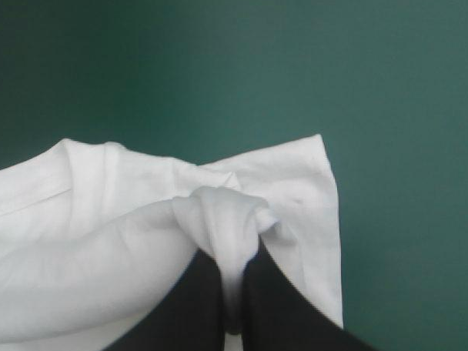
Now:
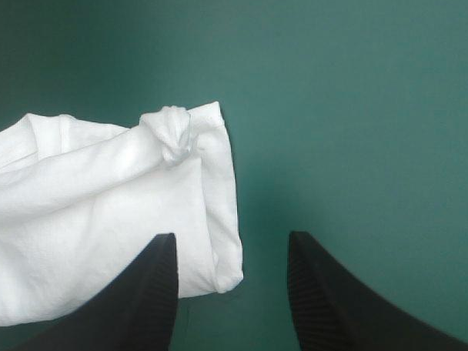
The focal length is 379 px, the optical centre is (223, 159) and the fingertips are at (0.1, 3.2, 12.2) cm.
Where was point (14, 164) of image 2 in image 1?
[40, 204]
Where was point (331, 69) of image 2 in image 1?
out of view
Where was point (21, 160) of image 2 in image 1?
[50, 199]
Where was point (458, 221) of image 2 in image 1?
out of view
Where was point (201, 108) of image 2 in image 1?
[297, 143]
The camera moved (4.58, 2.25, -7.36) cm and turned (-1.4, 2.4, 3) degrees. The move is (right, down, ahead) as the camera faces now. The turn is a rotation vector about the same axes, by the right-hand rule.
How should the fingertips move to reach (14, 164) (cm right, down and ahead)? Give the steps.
Same point in image 1: (40, 204)
Lens distortion: small
Corrected for the turn = (40, 204) rotated by (1.4, -2.4, -3) degrees = (23, 206)
Shift in y = 206 − 164 = 42 px
Pixels from centre = 206 − 159 = 47 px
Depth = (focal length × move down − pixels from centre × move ahead) / shift = (379 × 2.25 − 47 × (-7.36)) / 42 = (852.75 − (-345.92)) / 42 = 1198.67 / 42 = 28.5 cm
Right of the camera ≈ -15.5 cm
Down from the camera ≈ 0.3 cm
Offset = (right, down, depth) − fingertips = (-15.5, 0.3, 28.5) − (0.1, 3.2, 12.2) = (-15.6, -2.9, 16.3) cm
Between the fingers? no
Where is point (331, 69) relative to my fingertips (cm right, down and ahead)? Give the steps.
Same point in image 1: out of view, so can't triangulate
Depth by eye ≈ 27.0 cm
Right of the camera = (x − centre x) × depth / focal length = (331 − 223) × 27.0 / 379 = 7.7 cm
Down from the camera = (y − centre y) × depth / focal length = (69 − 159) × 27.0 / 379 = -6.4 cm
Offset = (right, down, depth) − fingertips = (7.7, -6.4, 27.0) − (0.1, 3.2, 12.2) = (7.6, -9.6, 14.8) cm
Between the fingers? no
